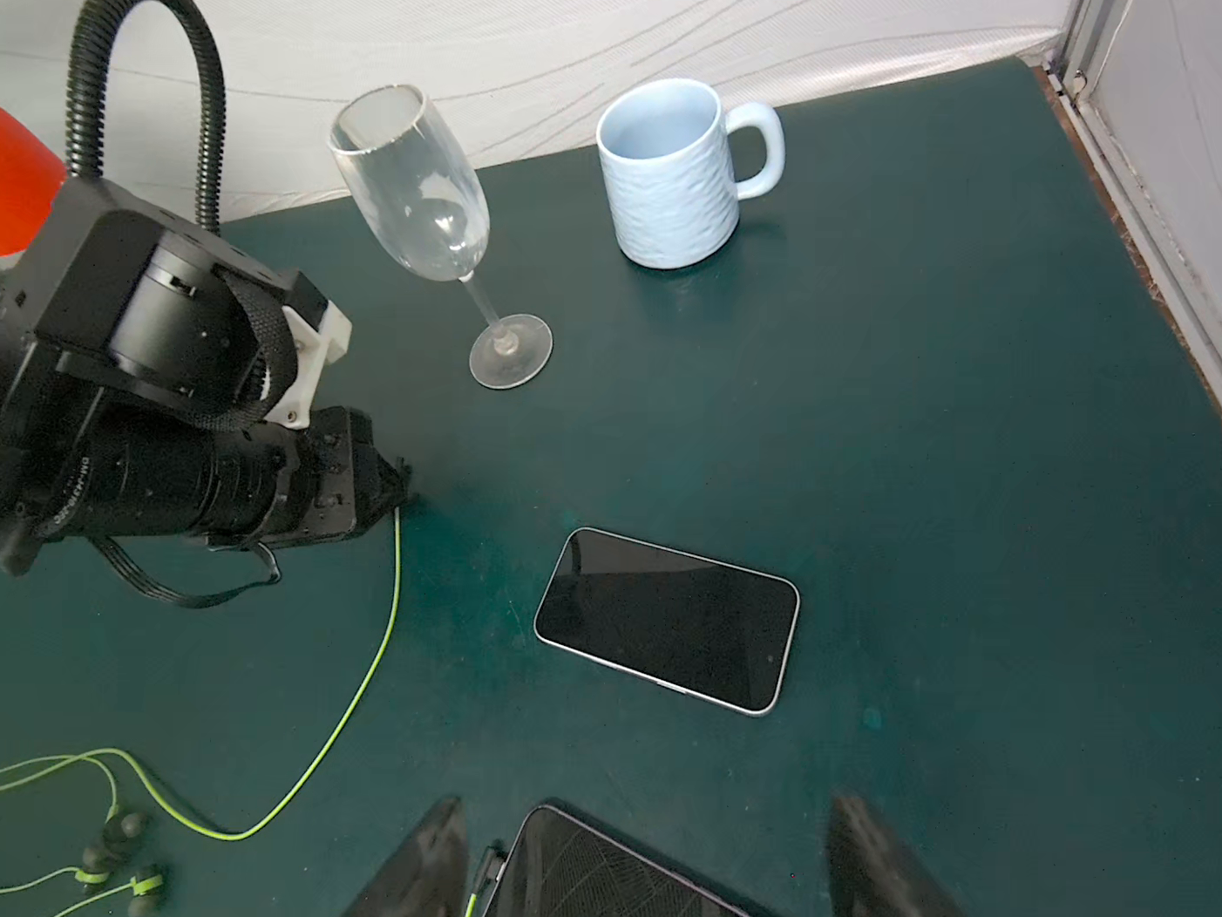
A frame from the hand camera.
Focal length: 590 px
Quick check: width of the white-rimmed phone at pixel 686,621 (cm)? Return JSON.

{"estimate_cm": 7}

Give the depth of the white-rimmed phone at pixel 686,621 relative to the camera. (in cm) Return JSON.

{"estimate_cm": 34}

